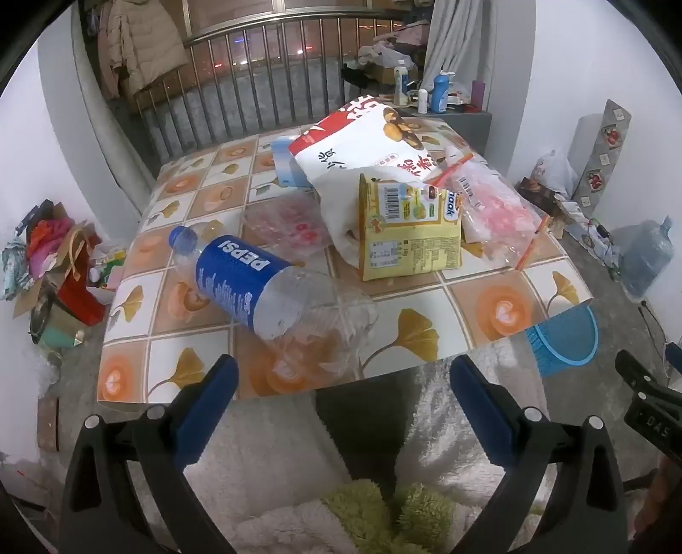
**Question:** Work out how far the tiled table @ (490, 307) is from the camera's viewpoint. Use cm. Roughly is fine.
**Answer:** 21 cm

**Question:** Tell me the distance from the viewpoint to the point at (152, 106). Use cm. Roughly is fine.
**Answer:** 141 cm

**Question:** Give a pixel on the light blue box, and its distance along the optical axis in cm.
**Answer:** (285, 162), 33 cm

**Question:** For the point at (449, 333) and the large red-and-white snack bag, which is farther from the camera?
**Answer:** The large red-and-white snack bag

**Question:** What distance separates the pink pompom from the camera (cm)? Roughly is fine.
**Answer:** Not in the image

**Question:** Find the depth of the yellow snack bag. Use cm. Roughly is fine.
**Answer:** 21 cm

